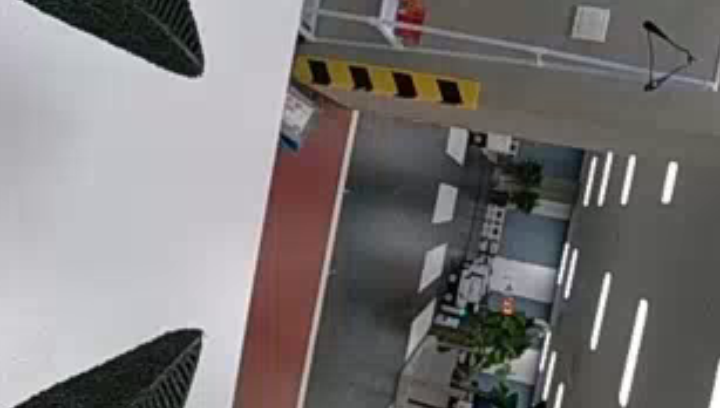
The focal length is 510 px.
**Where along the depth axis is point (x=329, y=275), counting from the camera?
(A) 6.0 ft (B) 10.5 ft (C) 32.1 ft (D) 18.4 ft**
B

**Is it point (x=19, y=219) or point (x=596, y=160) that's farther from the camera?
(A) point (x=19, y=219) (B) point (x=596, y=160)**
B

**Point (x=500, y=235) and point (x=474, y=221): which is further from the camera?
(A) point (x=500, y=235) (B) point (x=474, y=221)**
A

